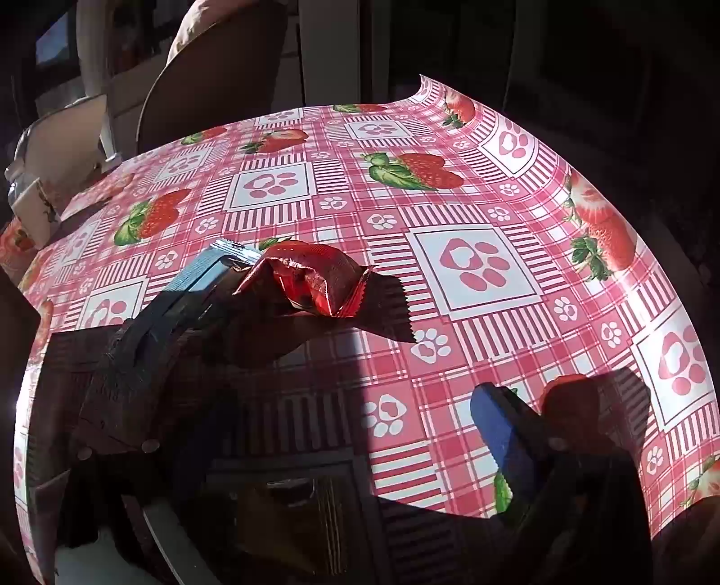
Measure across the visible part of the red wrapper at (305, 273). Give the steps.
True size ≈ 3.1 cm
Endpoints: (297, 308), (313, 244)
Apparent size = √((313 - 297)² + (308 - 244)²) = 66 px
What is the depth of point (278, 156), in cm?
25.2
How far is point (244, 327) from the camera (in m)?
0.133
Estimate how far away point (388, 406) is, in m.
0.111
